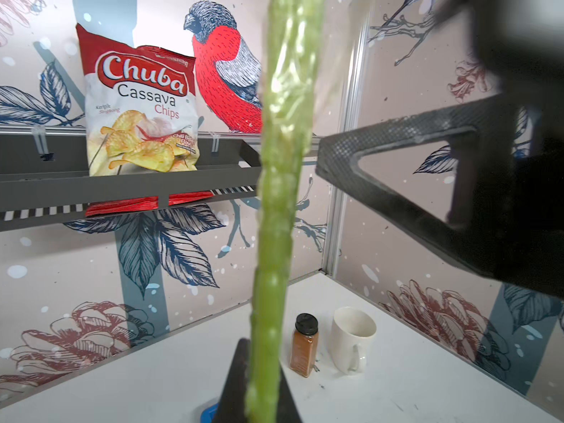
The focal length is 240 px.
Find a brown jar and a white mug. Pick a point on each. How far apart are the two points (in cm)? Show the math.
Brown jar: pixel (306, 334), depth ≈ 45.3 cm
White mug: pixel (346, 344), depth ≈ 45.8 cm
Offset in the image plane ≈ 8.0 cm
Depth offset = 45.8 - 45.3 = 0.5 cm
Straight-line distance = √(offset in the image plane² + depth offset²) = √(8.0² + 0.5²) = 8.0 cm
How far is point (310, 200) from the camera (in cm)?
78.1
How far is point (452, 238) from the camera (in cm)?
9.4
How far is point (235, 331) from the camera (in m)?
0.58
